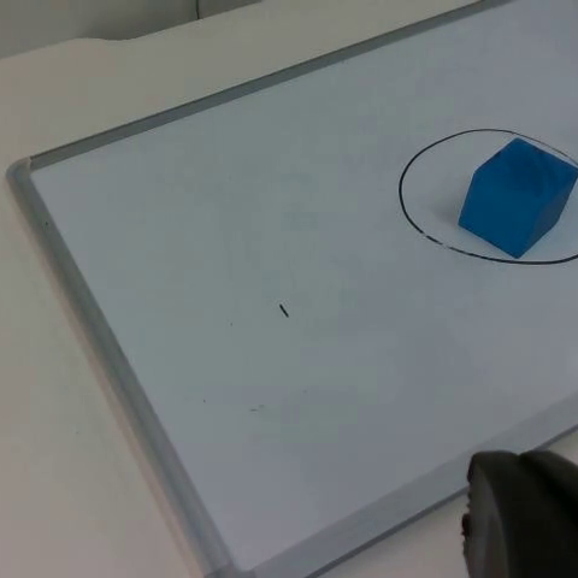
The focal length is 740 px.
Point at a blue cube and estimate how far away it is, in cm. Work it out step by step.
Position in the image: (520, 189)
Edge pixels: (492, 243), (540, 150)
Span in the image = √((540 - 492)² + (243 - 150)²) = 105 px
Physical span ≈ 6.8 cm
Distance from the camera = focal length × physical span / span in the image = 740 × 6.8 / 105 = 47.9 cm
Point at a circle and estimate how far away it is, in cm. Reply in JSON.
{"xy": [435, 180], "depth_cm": 56.3}
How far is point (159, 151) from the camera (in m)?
0.602
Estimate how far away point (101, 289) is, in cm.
50.9
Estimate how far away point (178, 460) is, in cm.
42.2
